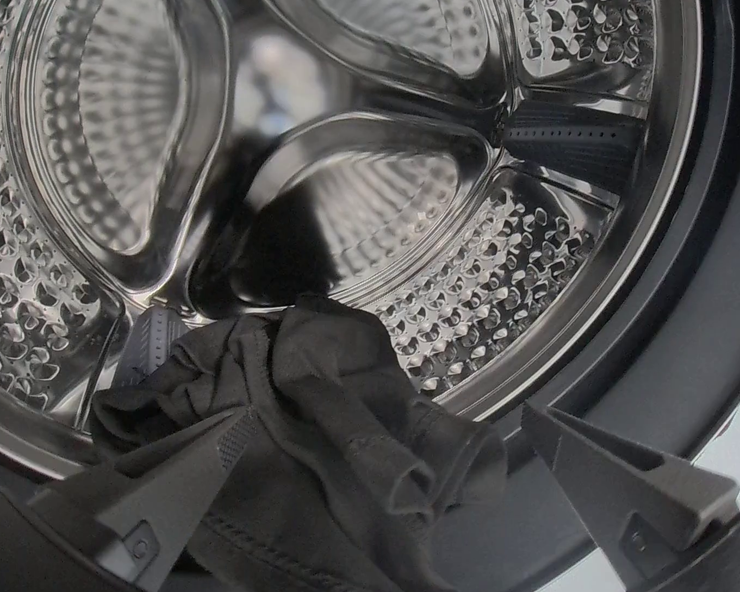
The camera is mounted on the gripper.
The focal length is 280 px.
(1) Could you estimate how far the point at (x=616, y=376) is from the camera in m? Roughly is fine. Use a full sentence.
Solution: From the lens, the point at (x=616, y=376) is about 0.10 m away.
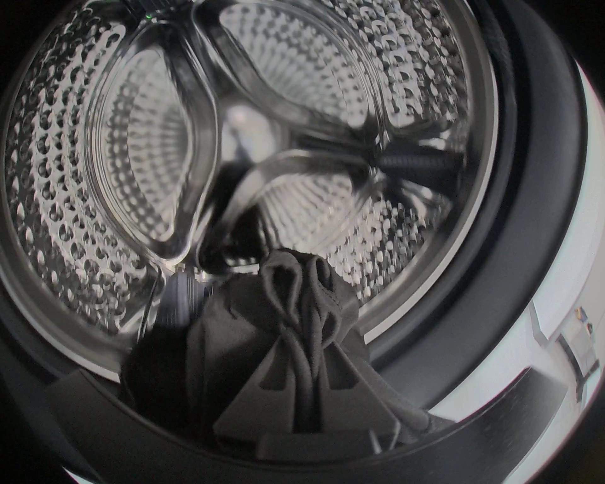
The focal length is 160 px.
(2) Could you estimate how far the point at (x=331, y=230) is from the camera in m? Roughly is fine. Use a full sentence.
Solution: From the lens, the point at (x=331, y=230) is about 0.34 m away.
